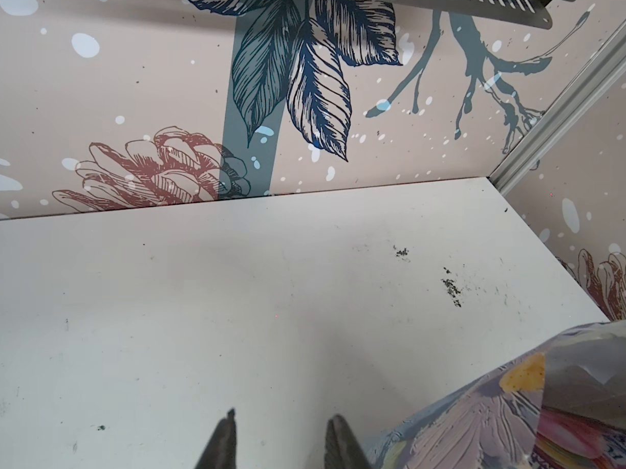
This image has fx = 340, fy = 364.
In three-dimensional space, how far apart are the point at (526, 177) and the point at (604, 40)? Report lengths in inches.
approx 10 in
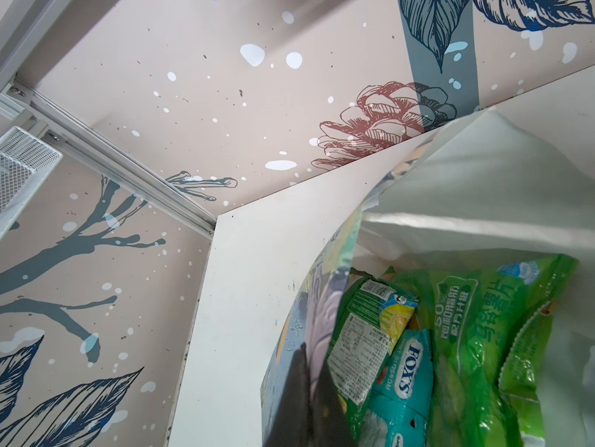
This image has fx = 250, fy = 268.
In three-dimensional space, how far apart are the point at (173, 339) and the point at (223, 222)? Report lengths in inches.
approx 10 in
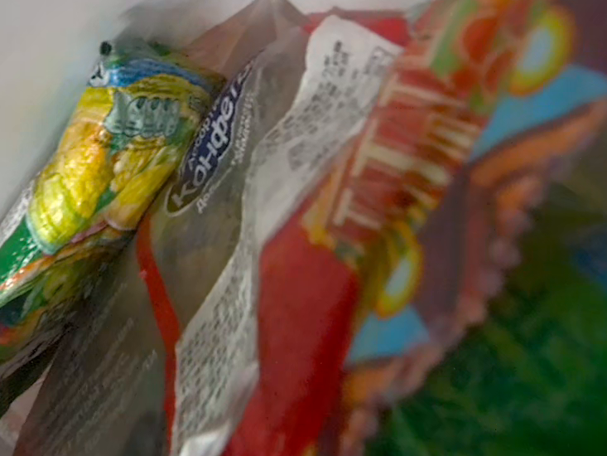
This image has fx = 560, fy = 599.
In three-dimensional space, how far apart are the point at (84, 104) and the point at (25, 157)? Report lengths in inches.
approx 1 in
